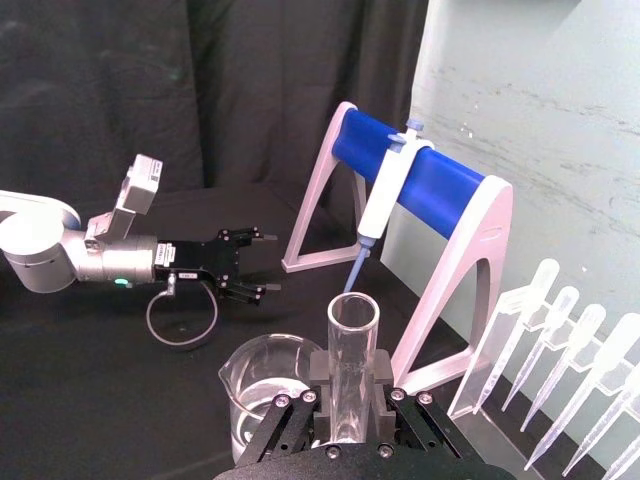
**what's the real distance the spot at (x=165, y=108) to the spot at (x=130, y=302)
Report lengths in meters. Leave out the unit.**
0.399

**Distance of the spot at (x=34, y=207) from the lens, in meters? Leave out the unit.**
0.428

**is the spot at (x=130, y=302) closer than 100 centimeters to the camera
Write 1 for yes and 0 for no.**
1

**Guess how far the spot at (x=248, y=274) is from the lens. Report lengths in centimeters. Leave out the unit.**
64.2

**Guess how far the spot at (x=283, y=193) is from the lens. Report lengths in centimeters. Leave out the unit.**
90.7

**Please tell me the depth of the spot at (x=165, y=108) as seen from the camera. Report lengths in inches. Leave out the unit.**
29.8

